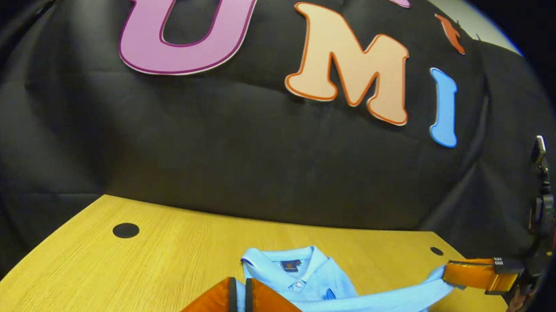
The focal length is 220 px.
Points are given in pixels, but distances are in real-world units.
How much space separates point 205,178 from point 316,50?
15.62 inches

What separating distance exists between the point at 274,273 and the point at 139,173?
0.368 meters

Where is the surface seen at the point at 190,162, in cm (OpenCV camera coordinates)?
(-18.0, 1.1, 42.1)

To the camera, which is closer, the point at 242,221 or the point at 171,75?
the point at 171,75

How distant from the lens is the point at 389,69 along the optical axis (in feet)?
1.428

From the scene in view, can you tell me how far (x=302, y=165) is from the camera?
0.453 m

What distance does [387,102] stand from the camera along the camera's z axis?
44.8cm

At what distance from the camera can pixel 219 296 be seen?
3.74 inches

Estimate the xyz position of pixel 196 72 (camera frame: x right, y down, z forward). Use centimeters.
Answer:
(-15.3, -19.8, 38.5)

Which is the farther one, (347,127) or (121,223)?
(347,127)

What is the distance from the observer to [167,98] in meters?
0.387

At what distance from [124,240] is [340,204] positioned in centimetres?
46.2

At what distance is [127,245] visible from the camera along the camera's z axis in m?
0.260

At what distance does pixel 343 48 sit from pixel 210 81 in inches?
11.86

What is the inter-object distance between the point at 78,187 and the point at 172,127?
12.16 inches

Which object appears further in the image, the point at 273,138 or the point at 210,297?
the point at 273,138

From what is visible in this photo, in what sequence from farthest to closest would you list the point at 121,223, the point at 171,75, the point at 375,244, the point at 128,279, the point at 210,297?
the point at 375,244
the point at 171,75
the point at 121,223
the point at 128,279
the point at 210,297

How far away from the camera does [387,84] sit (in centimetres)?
44.0

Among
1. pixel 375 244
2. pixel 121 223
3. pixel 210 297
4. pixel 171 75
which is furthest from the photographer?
pixel 375 244

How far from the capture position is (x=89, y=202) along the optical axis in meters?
0.376

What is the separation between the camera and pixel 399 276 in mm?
312

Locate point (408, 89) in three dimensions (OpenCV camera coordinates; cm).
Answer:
(33.1, -20.3, 44.8)

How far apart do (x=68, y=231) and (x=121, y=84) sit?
0.361 m
